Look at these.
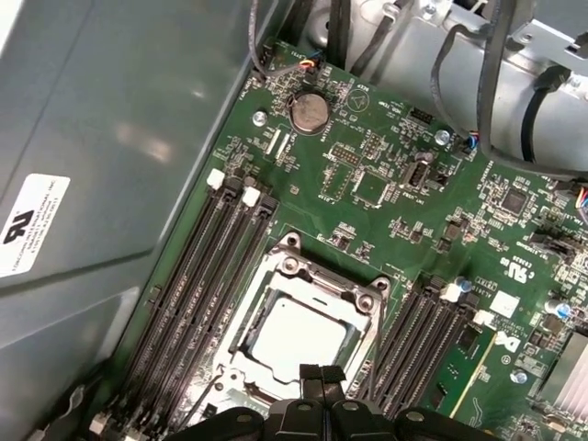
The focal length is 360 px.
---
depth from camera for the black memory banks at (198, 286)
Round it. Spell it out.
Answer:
twenty-one centimetres
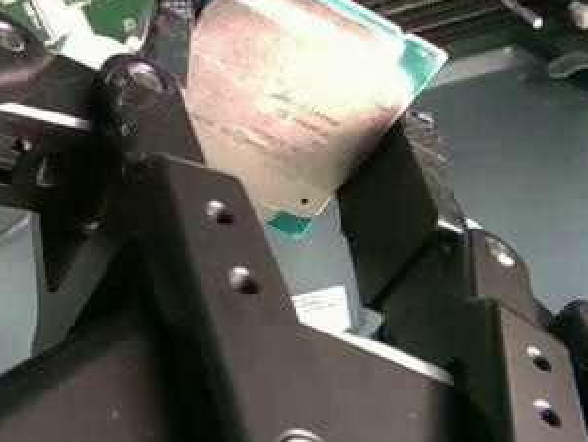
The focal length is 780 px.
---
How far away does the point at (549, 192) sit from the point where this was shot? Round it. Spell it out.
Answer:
twenty-five centimetres
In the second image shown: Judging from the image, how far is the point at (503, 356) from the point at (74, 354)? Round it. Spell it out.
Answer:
five centimetres
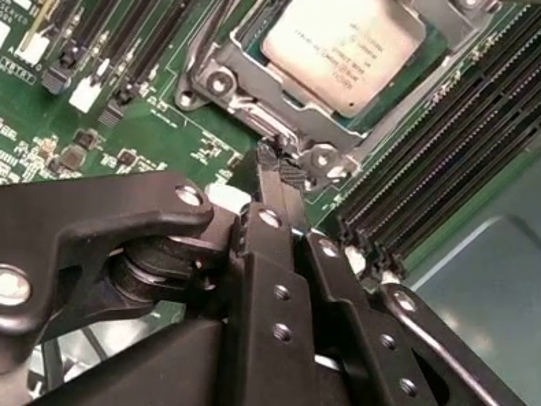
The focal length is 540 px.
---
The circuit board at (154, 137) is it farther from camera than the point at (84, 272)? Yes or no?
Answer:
yes
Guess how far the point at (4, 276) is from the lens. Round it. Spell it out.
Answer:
seven centimetres
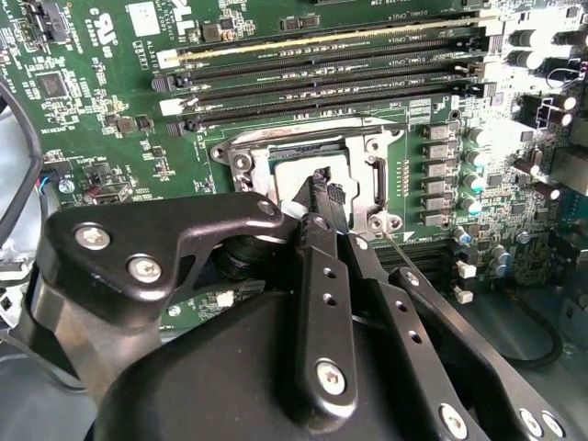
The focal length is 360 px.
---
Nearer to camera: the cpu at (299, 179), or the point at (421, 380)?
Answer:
the point at (421, 380)
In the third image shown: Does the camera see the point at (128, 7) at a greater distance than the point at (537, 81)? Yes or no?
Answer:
no
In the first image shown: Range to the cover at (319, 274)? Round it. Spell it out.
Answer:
twenty centimetres
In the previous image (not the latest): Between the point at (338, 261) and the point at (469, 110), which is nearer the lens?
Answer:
the point at (338, 261)
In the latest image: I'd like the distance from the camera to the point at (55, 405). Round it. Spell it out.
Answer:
twenty-one centimetres
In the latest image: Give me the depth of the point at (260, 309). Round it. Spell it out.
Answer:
eight centimetres
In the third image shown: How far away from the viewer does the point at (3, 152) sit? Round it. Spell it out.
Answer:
nineteen centimetres
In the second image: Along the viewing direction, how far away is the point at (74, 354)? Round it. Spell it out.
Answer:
seven centimetres
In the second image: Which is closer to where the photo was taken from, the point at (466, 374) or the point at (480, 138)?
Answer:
the point at (466, 374)
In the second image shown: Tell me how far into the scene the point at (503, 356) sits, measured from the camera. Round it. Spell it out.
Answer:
ten centimetres
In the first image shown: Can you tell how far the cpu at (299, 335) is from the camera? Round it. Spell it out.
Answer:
twenty centimetres
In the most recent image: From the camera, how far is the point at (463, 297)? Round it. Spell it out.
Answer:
twenty-two centimetres
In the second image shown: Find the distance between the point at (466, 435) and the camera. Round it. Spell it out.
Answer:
nine centimetres
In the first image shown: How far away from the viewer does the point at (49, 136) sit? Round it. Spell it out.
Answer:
nine centimetres
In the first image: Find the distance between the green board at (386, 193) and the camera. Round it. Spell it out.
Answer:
twenty centimetres
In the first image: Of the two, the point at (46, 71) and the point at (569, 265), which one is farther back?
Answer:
the point at (569, 265)
